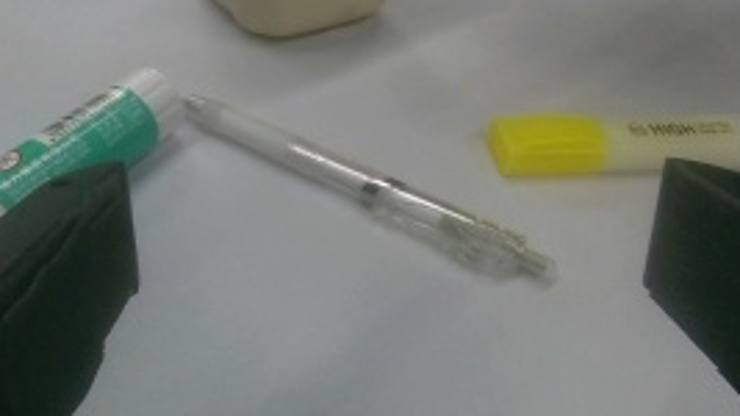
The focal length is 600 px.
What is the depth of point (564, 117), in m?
0.234
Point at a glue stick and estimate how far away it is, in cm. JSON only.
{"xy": [115, 128], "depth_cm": 19.0}
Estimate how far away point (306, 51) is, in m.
0.271
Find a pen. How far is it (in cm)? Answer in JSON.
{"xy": [480, 242], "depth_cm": 19.7}
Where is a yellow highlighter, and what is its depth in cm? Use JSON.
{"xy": [539, 142], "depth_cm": 22.2}
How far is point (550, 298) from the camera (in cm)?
18.7
